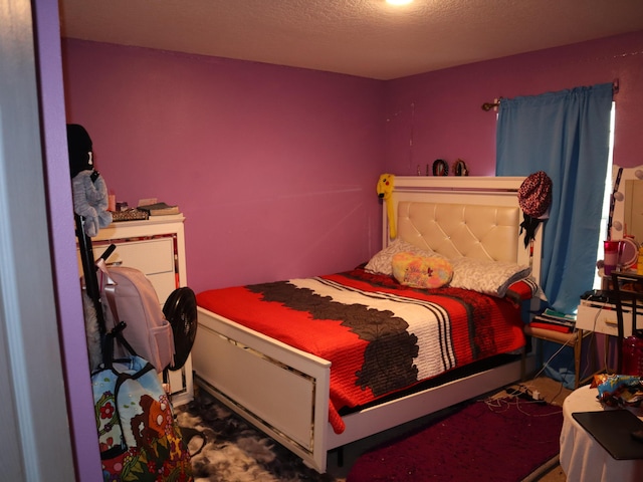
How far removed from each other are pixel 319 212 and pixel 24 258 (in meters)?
3.87

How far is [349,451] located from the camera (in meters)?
2.87

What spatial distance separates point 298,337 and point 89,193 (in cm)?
151

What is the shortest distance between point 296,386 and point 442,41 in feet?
8.01

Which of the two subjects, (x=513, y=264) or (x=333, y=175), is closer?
(x=513, y=264)

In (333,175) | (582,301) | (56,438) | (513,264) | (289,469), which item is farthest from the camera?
(333,175)

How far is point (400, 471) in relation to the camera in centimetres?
264

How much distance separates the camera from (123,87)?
344 centimetres

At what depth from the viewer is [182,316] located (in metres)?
2.29

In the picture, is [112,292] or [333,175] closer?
[112,292]

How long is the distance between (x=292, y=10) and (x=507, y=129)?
6.79 feet

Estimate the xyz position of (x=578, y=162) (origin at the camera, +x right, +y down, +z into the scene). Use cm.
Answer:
(182, -56, 357)

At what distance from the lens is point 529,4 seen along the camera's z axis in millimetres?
2629

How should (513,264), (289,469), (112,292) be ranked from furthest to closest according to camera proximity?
(513,264) > (289,469) > (112,292)

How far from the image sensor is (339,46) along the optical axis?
3537 millimetres

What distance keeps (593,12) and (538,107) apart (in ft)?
3.30

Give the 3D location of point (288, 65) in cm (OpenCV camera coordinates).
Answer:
(-27, -147, 421)

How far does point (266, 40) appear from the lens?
11.0 ft

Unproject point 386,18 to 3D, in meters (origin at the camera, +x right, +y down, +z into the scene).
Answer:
(0.37, -1.27, 2.88)

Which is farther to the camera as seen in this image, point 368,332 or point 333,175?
point 333,175

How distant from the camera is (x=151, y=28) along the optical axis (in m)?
3.05

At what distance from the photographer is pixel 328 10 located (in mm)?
2715

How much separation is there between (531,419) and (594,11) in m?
2.44
